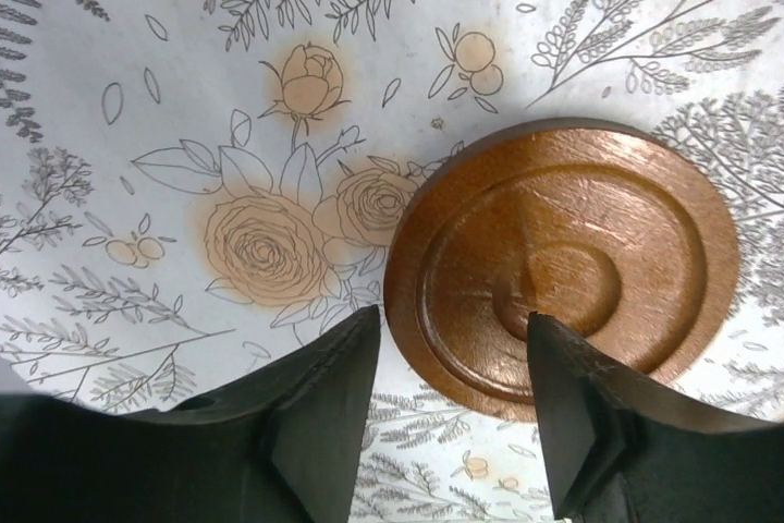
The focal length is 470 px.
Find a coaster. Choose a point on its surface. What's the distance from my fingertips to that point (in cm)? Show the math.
Where the fingertips would meet: at (452, 325), depth ≈ 14.9 cm
Coaster: at (567, 223), depth ≈ 13.7 cm
Ahead = object depth - fingertip depth = 13.7 - 14.9 = -1.2 cm
Right of the fingertips ≈ 3.4 cm
Down from the fingertips ≈ -3.1 cm
Total distance = sqrt(ahead^2 + right^2 + down^2) = sqrt((-1.2)^2 + 3.4^2 + (-3.1)^2) = 4.8 cm
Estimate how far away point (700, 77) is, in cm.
12.3
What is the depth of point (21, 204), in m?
0.144
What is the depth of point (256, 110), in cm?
12.9
